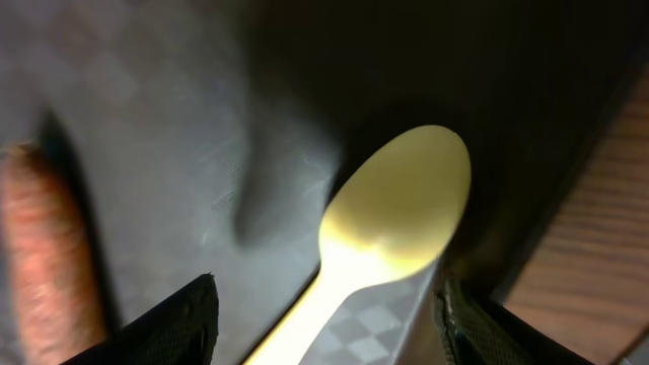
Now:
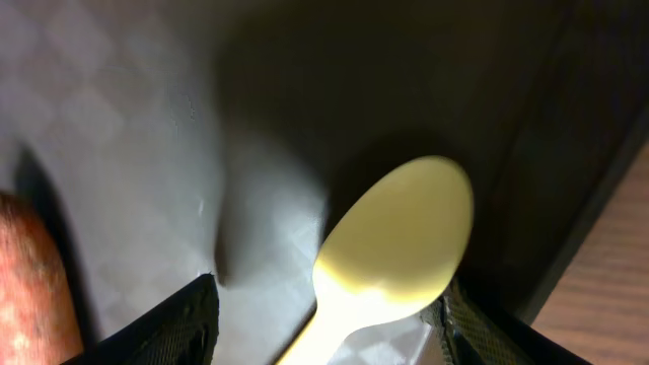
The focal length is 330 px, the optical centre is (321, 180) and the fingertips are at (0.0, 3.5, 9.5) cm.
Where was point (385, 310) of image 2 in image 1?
[384, 271]
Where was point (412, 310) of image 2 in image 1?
[408, 272]
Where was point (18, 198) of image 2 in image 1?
[44, 155]
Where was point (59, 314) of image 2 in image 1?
[77, 268]
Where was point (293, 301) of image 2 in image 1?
[296, 265]
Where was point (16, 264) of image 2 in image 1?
[41, 217]
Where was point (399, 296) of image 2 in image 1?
[397, 258]
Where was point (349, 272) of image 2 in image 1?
[353, 231]
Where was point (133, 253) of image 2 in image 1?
[148, 213]
